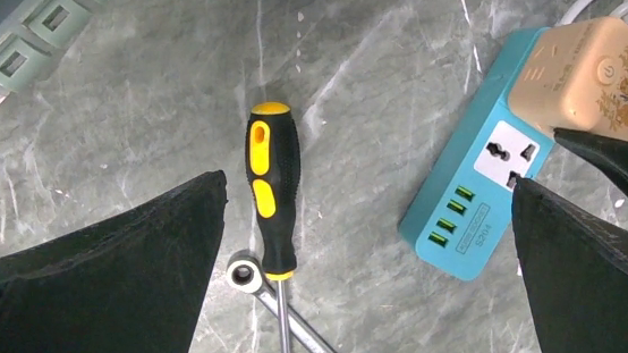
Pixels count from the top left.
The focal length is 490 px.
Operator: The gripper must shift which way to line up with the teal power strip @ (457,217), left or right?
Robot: The lateral correction needed for the teal power strip @ (457,217) is to the right.
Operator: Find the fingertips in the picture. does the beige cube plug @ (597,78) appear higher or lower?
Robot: In the picture, the beige cube plug @ (597,78) appears higher than the fingertips.
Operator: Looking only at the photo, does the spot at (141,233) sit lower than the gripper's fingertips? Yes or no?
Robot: Yes.
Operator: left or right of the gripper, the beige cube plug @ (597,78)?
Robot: With respect to the fingers, the beige cube plug @ (597,78) is located on the right.
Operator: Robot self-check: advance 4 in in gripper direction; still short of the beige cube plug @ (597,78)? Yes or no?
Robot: no
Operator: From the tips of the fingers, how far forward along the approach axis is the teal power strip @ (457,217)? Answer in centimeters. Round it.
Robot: Projected onto the approach axis, the distance from the fingertips to the teal power strip @ (457,217) comes to 6 cm.
